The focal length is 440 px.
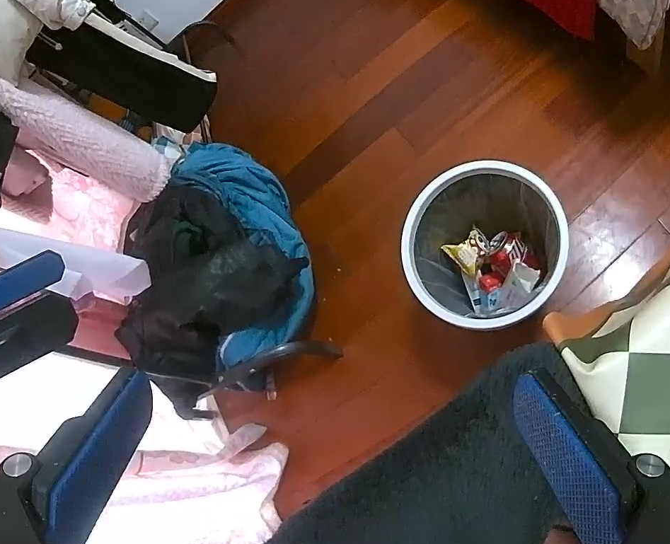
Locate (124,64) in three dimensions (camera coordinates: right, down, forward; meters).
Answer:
(-0.462, -0.449, 0.799)

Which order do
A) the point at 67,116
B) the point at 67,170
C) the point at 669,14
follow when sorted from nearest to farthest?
the point at 67,116 → the point at 669,14 → the point at 67,170

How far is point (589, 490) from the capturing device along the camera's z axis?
70mm

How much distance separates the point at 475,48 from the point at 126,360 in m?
1.134

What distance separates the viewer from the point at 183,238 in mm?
832

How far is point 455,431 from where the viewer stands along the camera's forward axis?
1.201 ft

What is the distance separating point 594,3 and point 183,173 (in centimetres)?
98.0

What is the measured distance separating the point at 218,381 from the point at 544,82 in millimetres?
1004

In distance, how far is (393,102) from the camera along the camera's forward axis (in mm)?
1067

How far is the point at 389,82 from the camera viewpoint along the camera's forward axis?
109.1 cm

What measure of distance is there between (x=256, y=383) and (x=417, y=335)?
38.7 cm

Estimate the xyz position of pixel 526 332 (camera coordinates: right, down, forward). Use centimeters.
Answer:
(36.6, 12.0, 77.6)

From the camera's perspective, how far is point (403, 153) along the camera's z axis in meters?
1.012

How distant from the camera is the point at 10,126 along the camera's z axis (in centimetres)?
52.8

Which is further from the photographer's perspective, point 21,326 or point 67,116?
point 67,116

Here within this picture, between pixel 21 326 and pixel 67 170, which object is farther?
pixel 67 170

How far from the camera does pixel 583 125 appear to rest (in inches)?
31.75

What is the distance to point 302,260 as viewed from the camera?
933 mm

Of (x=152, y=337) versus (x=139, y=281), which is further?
(x=152, y=337)

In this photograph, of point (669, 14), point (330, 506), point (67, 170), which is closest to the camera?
point (330, 506)

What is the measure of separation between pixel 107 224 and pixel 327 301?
2.711 ft

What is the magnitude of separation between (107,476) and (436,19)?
1.295m

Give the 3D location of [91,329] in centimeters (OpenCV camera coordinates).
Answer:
(-49.0, 12.1, 78.1)
